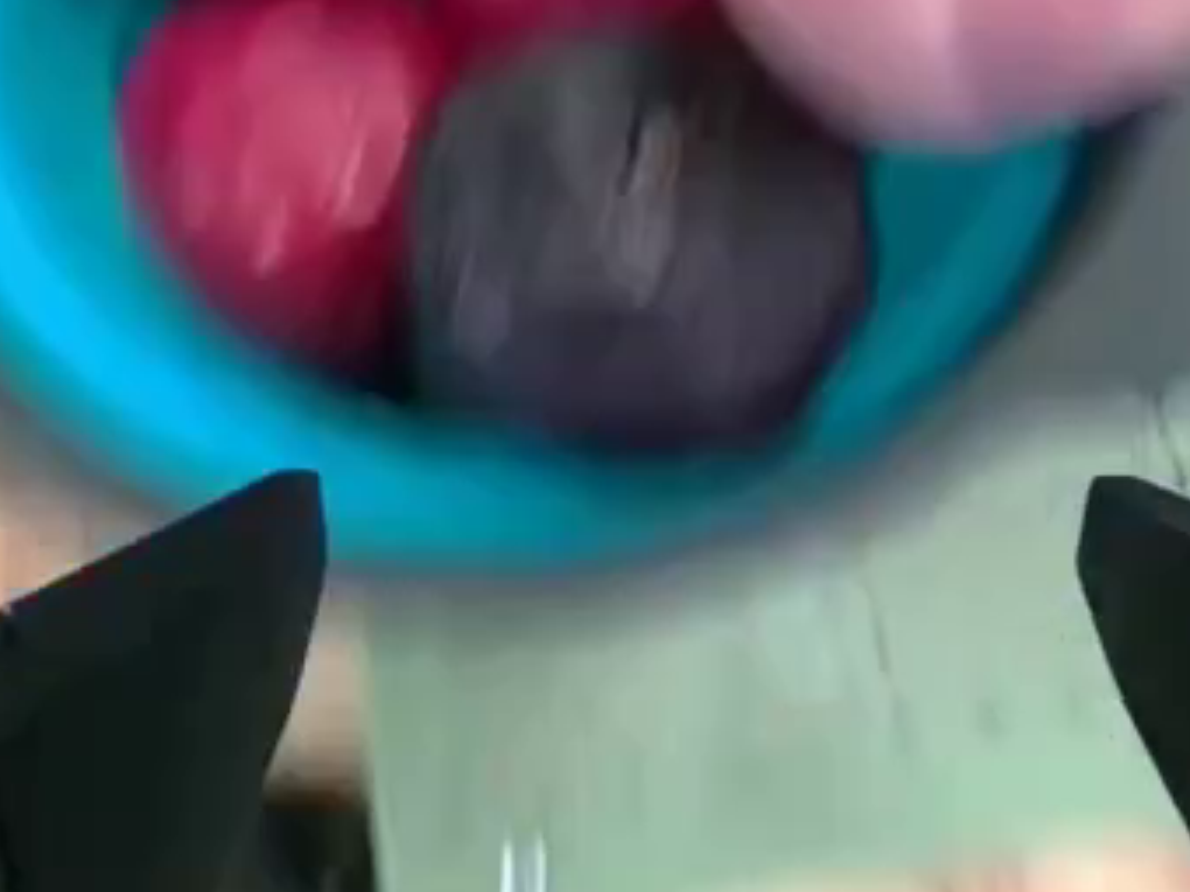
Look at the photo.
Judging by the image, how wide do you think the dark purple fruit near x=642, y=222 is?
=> 5.3 cm
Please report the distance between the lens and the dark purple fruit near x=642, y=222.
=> 12.4 cm
